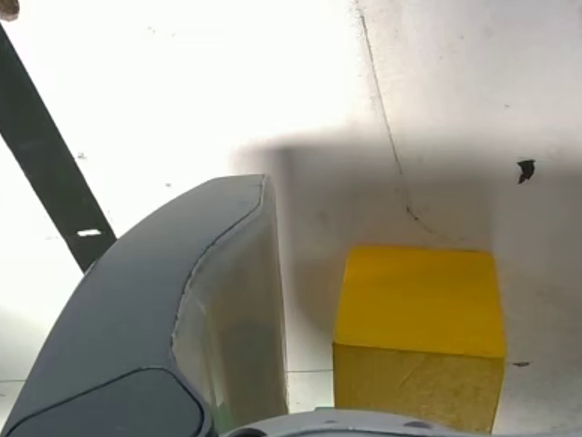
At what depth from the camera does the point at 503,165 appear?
15.0 centimetres

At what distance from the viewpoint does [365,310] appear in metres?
0.149

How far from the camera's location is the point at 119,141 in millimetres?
166

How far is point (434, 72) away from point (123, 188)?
0.095 meters

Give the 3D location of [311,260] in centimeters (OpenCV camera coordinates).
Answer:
(0.6, 1.3, 17.7)

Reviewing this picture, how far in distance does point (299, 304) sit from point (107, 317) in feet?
0.361

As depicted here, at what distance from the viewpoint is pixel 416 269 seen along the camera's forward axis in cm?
16.0

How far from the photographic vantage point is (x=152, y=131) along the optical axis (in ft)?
0.532

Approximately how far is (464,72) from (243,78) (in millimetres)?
53

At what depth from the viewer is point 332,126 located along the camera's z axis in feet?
0.498

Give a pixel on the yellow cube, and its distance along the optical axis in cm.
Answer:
(419, 332), 14.1 cm

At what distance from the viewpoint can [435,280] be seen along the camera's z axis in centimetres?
15.6

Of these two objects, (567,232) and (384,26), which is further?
(567,232)

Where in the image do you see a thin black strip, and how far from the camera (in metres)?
(18, 114), 0.167 metres

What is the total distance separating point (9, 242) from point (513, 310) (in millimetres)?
165

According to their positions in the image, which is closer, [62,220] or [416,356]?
[416,356]

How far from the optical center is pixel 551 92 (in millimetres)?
137

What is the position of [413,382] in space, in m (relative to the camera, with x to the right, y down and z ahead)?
(0.029, 0.039, 0.141)

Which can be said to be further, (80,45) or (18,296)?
(18,296)
